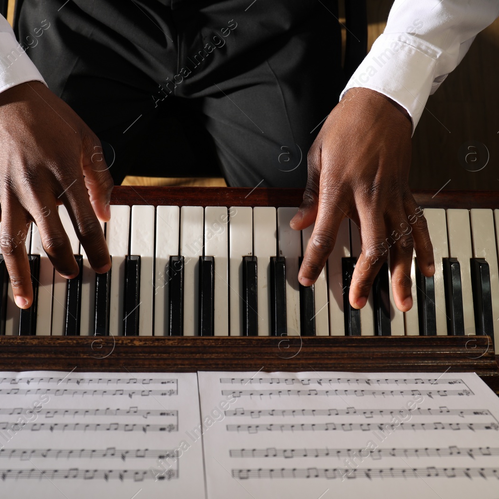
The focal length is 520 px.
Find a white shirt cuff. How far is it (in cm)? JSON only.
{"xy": [399, 72], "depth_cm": 51.2}
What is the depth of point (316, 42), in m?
0.610
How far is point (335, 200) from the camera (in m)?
0.482
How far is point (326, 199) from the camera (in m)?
0.484
